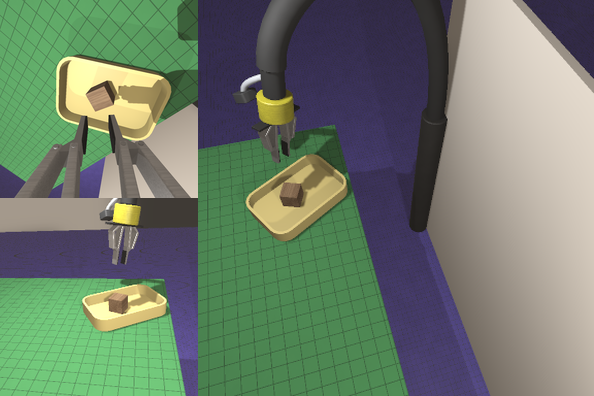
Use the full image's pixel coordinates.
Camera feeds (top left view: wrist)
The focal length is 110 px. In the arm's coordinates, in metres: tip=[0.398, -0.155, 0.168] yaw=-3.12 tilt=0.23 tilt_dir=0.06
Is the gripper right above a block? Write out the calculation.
Block: at (101, 96)
Where the gripper would land: (110, 86)
Offset right in the image ~ -0.014 m
Offset up in the image ~ -0.008 m
Image right, in the arm's axes = (cos(yaw), sin(yaw)) = (cos(-3.12), sin(-3.12)) = (-1.000, -0.022)
Image up, in the arm's axes = (-sin(yaw), cos(yaw)) = (0.022, -1.000)
Move = offset right * image right + offset up * image up = -0.014 * (-1.000, -0.022) + (-0.008) * (0.022, -1.000) = (0.014, 0.008) m
New position = tip + move = (0.398, -0.155) + (0.014, 0.008) = (0.412, -0.147) m
Length of the move = sqrt(0.014**2 + 0.008**2) = 0.016 m
Lined up (within 0.02 m)? 0.016 < 0.02, so yes
